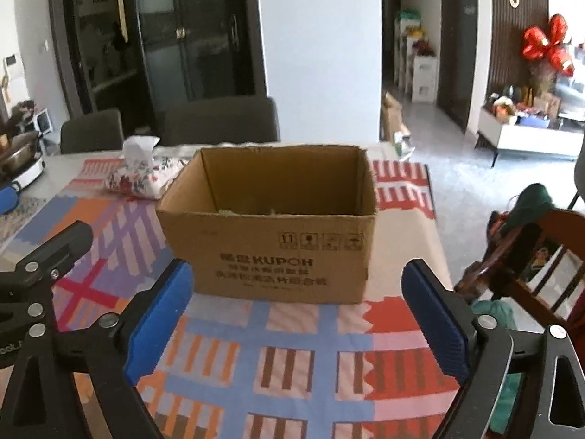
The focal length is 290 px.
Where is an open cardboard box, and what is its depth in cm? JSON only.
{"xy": [274, 226], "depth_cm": 26.7}
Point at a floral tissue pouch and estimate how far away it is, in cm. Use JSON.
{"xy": [140, 173], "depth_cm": 55.5}
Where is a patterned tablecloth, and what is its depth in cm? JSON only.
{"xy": [293, 360], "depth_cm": 27.5}
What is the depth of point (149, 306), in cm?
7.9
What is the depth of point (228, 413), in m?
0.218
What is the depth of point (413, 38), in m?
3.251
